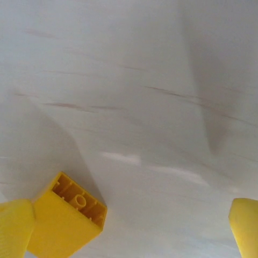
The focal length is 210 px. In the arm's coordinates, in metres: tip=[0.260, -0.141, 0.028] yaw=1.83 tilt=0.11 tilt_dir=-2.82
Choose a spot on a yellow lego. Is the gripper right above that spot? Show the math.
Yellow lego: at (69, 215)
Where the gripper would land: (131, 192)
Gap right in the image ≈ -0.029 m
Gap up in the image ≈ -0.006 m
Image right, in the arm's axes = (cos(yaw), sin(yaw)) = (cos(1.83), sin(1.83)) = (-0.256, 0.967)
Image up, in the arm's axes = (-sin(yaw), cos(yaw)) = (-0.967, -0.256)
Move = gap right × image right + gap up × image up = -0.029 × (-0.256, 0.967) + (-0.006) × (-0.967, -0.256) = (0.013, -0.027) m
Target = tip + move = (0.260, -0.141) + (0.013, -0.027) = (0.273, -0.168) m
Distance to move = √(0.013² + (-0.027)²) = 0.030 m
Lined up (within 0.02 m)? 0.030 ≥ 0.02, so no
